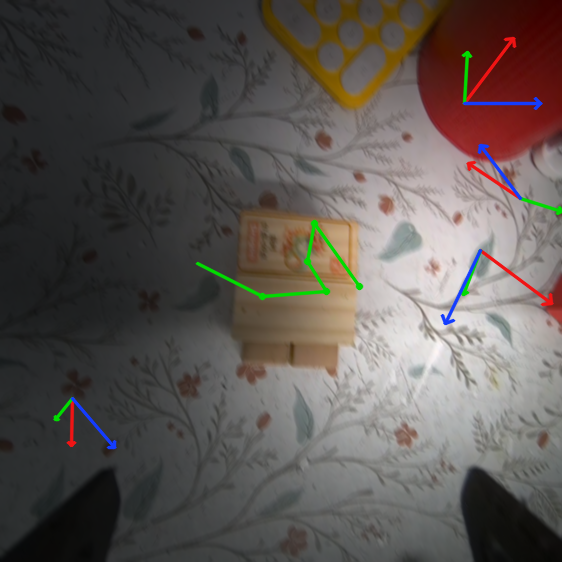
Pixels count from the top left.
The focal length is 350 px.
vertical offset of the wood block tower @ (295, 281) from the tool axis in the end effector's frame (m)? In the wrist camera image, the vertical offset of the wood block tower @ (295, 281) from the gripper's pointing line is 0.016 m up.
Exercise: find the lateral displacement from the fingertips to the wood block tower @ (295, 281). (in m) In the left-right direction, the wood block tower @ (295, 281) is displaced from the claw by 0.005 m right.
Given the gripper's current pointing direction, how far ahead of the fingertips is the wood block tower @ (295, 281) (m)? Counting only the direction the gripper points, the wood block tower @ (295, 281) is ahead of the jaw tips by 0.091 m.
